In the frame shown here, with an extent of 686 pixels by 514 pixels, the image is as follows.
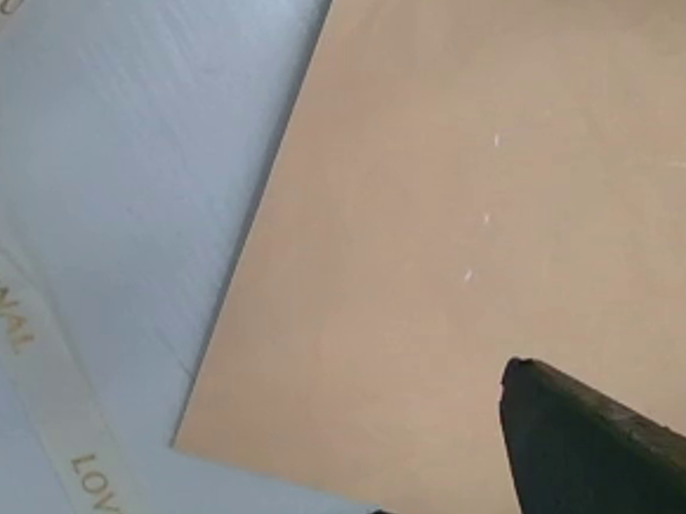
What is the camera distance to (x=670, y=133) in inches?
12.47

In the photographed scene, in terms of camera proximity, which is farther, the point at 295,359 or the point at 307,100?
the point at 295,359

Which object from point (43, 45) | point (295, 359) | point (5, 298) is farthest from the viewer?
point (295, 359)

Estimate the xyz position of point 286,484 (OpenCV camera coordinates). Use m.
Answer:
(-0.021, 0.085, 0.344)

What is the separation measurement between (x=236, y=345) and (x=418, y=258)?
0.069 m

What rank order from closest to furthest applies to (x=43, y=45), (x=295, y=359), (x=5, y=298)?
(x=43, y=45)
(x=5, y=298)
(x=295, y=359)

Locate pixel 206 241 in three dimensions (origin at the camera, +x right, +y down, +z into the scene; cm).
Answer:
(-4.6, -0.5, 30.8)

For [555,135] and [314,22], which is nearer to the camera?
[314,22]

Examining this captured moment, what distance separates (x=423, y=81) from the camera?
0.299 meters

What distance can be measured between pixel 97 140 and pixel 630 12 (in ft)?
0.568

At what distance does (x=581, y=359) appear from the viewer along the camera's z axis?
1.120ft

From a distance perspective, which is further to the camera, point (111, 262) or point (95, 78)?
point (111, 262)

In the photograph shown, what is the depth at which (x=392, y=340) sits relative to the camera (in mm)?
328

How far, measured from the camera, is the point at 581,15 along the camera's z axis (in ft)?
0.981

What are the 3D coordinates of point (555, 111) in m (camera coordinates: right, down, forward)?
(0.068, -0.047, 0.308)

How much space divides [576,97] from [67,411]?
20.3 centimetres

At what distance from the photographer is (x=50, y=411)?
319 mm

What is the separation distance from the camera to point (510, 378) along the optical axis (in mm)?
150

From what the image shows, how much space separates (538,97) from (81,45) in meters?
0.146

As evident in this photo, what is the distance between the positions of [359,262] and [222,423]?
0.077 meters

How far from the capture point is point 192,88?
0.953 ft

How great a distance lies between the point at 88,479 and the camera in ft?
1.086

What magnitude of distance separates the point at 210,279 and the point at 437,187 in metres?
0.082
